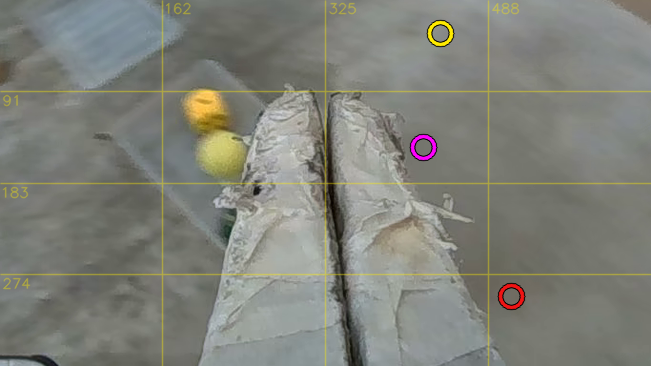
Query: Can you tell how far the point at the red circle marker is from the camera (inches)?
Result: 30.3 inches.
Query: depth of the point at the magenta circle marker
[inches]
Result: 34.9 inches.
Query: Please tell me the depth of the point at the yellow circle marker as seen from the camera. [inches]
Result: 39.7 inches.
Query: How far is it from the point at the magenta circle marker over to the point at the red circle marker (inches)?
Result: 9.3 inches.
